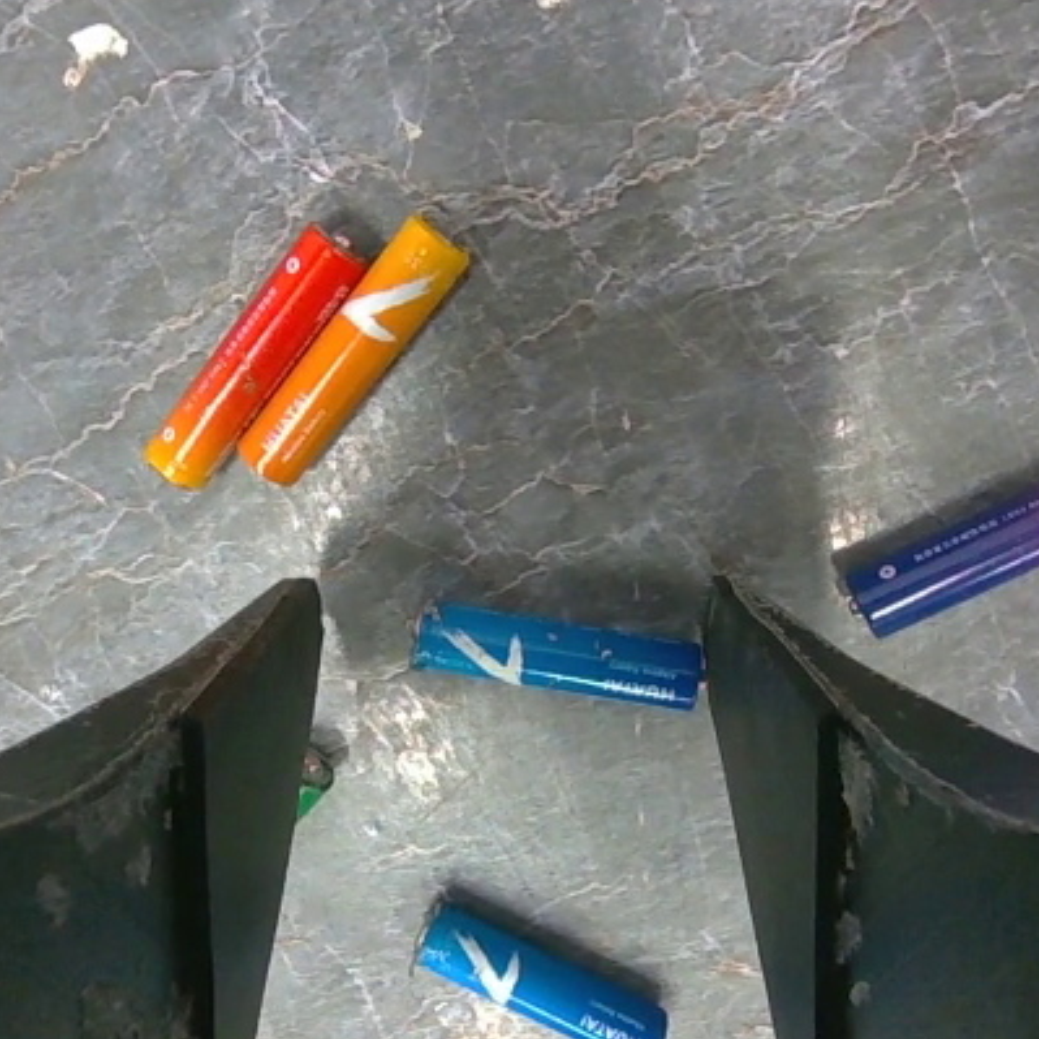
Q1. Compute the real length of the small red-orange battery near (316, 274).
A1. approx. 4.2 cm

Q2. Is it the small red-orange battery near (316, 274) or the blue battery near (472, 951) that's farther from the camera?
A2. the blue battery

